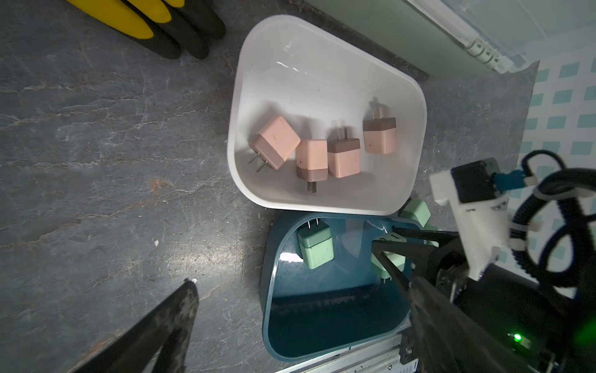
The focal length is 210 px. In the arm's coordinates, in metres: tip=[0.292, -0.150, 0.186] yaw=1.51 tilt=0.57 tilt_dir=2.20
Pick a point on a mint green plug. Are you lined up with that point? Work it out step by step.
Mint green plug: at (315, 241)
Going straight down, the gripper lands at: (235, 210)
Error right in the image ≈ 0.095 m
Error up in the image ≈ -0.042 m
Image right, in the arm's axes = (cos(yaw), sin(yaw)) = (cos(1.51), sin(1.51)) = (0.061, 0.998)
Image up, in the arm's axes = (-sin(yaw), cos(yaw)) = (-0.998, 0.061)
Move = error right × image right + error up × image up = 0.095 × (0.061, 0.998) + (-0.042) × (-0.998, 0.061) = (0.048, 0.092) m
Goal = tip + move = (0.292, -0.150) + (0.048, 0.092) = (0.340, -0.058) m
Distance to move = √(0.048² + 0.092²) = 0.104 m
Lined up (within 0.02 m)? 0.104 ≥ 0.02, so no
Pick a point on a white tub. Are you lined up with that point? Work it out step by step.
White tub: at (305, 76)
Going straight down, the gripper lands at: (235, 210)
Error right in the image ≈ 0.088 m
Error up in the image ≈ 0.154 m
Image right, in the arm's axes = (cos(yaw), sin(yaw)) = (cos(1.51), sin(1.51)) = (0.061, 0.998)
Image up, in the arm's axes = (-sin(yaw), cos(yaw)) = (-0.998, 0.061)
Move = error right × image right + error up × image up = 0.088 × (0.061, 0.998) + 0.154 × (-0.998, 0.061) = (-0.148, 0.097) m
Goal = tip + move = (0.292, -0.150) + (-0.148, 0.097) = (0.144, -0.053) m
Distance to move = √((-0.148)² + 0.097²) = 0.177 m
Lined up (within 0.02 m)? 0.177 ≥ 0.02, so no
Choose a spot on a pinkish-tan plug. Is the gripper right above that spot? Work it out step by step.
Pinkish-tan plug: at (311, 150)
Going straight down, the gripper lands at: (235, 210)
Error right in the image ≈ 0.081 m
Error up in the image ≈ 0.067 m
Image right, in the arm's axes = (cos(yaw), sin(yaw)) = (cos(1.51), sin(1.51)) = (0.061, 0.998)
Image up, in the arm's axes = (-sin(yaw), cos(yaw)) = (-0.998, 0.061)
Move = error right × image right + error up × image up = 0.081 × (0.061, 0.998) + 0.067 × (-0.998, 0.061) = (-0.062, 0.085) m
Goal = tip + move = (0.292, -0.150) + (-0.062, 0.085) = (0.230, -0.065) m
Distance to move = √((-0.062)² + 0.085²) = 0.105 m
Lined up (within 0.02 m)? 0.105 ≥ 0.02, so no
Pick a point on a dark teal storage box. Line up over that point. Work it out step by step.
Dark teal storage box: at (330, 307)
Going straight down, the gripper lands at: (235, 210)
Error right in the image ≈ 0.131 m
Error up in the image ≈ -0.152 m
Image right, in the arm's axes = (cos(yaw), sin(yaw)) = (cos(1.51), sin(1.51)) = (0.061, 0.998)
Image up, in the arm's axes = (-sin(yaw), cos(yaw)) = (-0.998, 0.061)
Move = error right × image right + error up × image up = 0.131 × (0.061, 0.998) + (-0.152) × (-0.998, 0.061) = (0.160, 0.121) m
Goal = tip + move = (0.292, -0.150) + (0.160, 0.121) = (0.452, -0.029) m
Distance to move = √(0.160² + 0.121²) = 0.201 m
Lined up already (within 0.02 m)? 0.201 ≥ 0.02, so no
